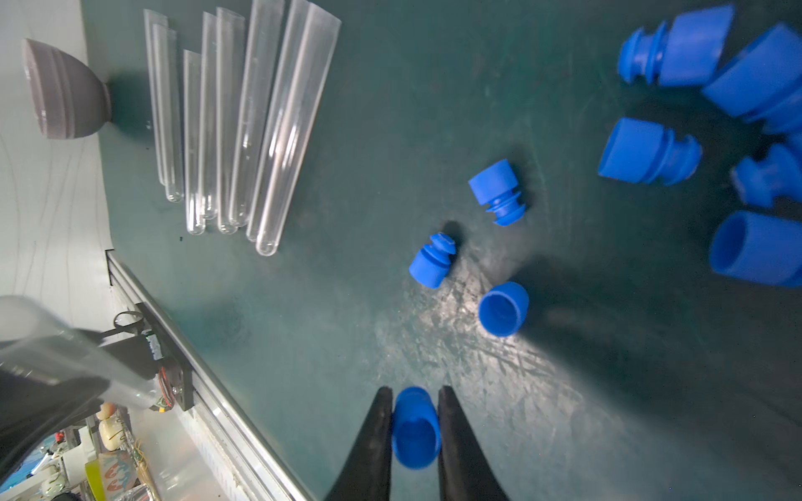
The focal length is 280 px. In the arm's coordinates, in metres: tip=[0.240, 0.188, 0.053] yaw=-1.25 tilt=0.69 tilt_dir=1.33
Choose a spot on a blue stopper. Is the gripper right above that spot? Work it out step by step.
Blue stopper: pixel (414, 429)
Where the gripper would land: (468, 349)
Gap right in the image ≈ 0.008 m (measured parallel to the ground, though from here the point appears left of the landing spot)
Gap up in the image ≈ 0.002 m
Image right, in the arm's axes = (cos(yaw), sin(yaw)) = (cos(-1.25), sin(-1.25)) = (0.315, -0.949)
Image up, in the arm's axes = (-sin(yaw), cos(yaw)) = (0.949, 0.315)
Move = gap right × image right + gap up × image up = 0.008 × (0.315, -0.949) + 0.002 × (0.949, 0.315) = (0.004, -0.007) m
New position = tip + move = (0.240, 0.188) + (0.004, -0.007) = (0.244, 0.181) m
Length of the move = √(0.004² + (-0.007)²) = 0.008 m
Lined up (within 0.02 m)? 0.008 < 0.02, so yes
